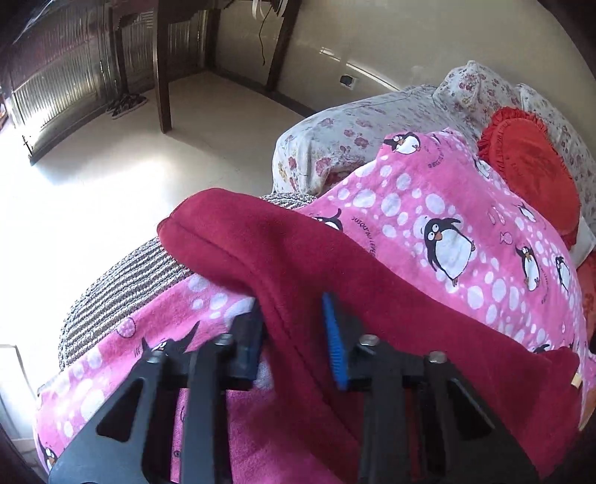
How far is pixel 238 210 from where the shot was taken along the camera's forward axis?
14.4 centimetres

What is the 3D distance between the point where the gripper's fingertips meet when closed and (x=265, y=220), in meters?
0.05

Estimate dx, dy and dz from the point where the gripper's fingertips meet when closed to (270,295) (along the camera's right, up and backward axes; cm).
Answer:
(-1.1, 1.1, 2.5)

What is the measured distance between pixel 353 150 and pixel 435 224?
0.15 metres

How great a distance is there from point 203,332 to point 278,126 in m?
1.23

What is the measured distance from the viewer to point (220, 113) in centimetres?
109.8

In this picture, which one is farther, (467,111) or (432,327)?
(467,111)

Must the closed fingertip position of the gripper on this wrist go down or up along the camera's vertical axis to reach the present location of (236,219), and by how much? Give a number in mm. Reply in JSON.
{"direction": "up", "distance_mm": 50}

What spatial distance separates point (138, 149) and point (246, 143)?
0.54 meters

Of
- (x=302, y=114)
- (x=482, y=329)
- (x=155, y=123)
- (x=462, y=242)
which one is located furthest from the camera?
(x=302, y=114)

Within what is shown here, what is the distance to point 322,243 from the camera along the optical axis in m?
0.13

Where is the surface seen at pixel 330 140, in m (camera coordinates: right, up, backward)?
(0.047, 0.134, -0.274)

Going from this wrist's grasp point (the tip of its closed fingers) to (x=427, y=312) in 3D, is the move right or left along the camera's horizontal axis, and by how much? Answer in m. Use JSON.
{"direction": "right", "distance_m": 0.079}

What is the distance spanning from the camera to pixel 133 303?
124 mm

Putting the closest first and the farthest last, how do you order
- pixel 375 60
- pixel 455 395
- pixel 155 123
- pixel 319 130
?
pixel 455 395
pixel 319 130
pixel 375 60
pixel 155 123

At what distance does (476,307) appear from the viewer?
0.433 ft

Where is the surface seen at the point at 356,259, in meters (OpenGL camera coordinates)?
(0.036, -0.009, -0.129)

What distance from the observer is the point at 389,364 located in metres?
0.06

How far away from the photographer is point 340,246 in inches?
5.24

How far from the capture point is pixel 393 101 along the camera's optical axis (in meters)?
0.42

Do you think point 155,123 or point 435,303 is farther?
point 155,123

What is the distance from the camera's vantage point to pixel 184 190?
0.79 metres

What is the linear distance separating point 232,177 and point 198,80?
1171 mm

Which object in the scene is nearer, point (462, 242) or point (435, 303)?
point (435, 303)

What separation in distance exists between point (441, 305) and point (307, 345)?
0.09 metres

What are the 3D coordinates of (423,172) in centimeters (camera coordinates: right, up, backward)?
(11.1, 6.1, -17.0)
